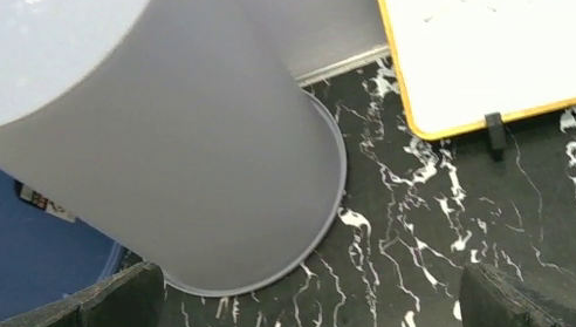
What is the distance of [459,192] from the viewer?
0.452m

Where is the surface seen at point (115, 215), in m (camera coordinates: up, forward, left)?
(-0.038, 0.373, 0.122)

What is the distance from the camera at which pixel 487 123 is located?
1.420 ft

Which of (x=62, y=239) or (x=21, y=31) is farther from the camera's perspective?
(x=62, y=239)

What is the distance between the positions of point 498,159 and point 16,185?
0.433 m

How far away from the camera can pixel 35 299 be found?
0.509 metres

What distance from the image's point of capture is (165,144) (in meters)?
0.329

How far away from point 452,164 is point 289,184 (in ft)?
0.524

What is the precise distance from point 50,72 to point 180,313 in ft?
0.957

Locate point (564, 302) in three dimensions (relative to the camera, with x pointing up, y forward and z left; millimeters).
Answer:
(-110, 376, -221)

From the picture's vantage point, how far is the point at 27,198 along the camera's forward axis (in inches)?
18.90

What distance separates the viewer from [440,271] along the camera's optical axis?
0.425 metres

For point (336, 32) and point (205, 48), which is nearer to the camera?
point (205, 48)

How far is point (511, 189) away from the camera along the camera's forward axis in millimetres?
435

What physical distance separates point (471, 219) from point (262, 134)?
0.660ft

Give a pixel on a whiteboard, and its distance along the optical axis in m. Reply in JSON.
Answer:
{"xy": [567, 21], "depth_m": 0.420}

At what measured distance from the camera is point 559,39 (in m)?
0.422

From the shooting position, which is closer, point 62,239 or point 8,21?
point 8,21
